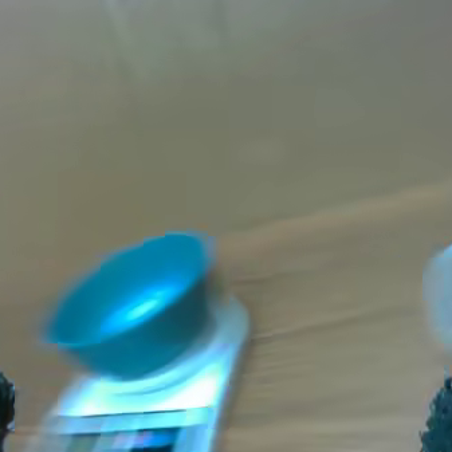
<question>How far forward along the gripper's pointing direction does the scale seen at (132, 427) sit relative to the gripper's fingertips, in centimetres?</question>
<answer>Roughly 18.1 cm.</answer>
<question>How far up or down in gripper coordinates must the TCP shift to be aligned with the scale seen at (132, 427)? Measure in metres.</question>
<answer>Down: 0.210 m.</answer>
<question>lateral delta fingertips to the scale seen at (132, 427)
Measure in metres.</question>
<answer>Left: 0.076 m.</answer>
